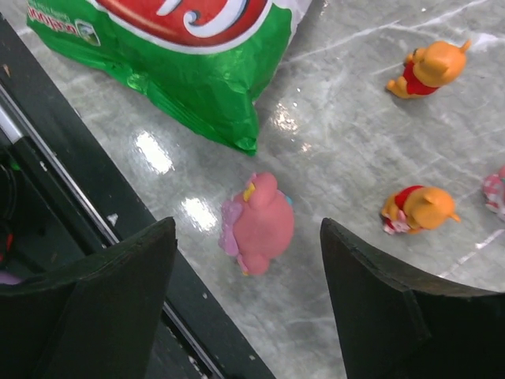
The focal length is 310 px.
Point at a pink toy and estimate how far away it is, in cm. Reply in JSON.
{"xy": [258, 217], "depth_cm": 16.6}
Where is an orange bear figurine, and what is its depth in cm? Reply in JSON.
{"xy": [435, 65], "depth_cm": 17.4}
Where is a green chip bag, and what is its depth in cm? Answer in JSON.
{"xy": [202, 58], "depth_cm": 15.0}
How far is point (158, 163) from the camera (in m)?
0.23
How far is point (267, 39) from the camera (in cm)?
15.6
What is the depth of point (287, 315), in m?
0.22
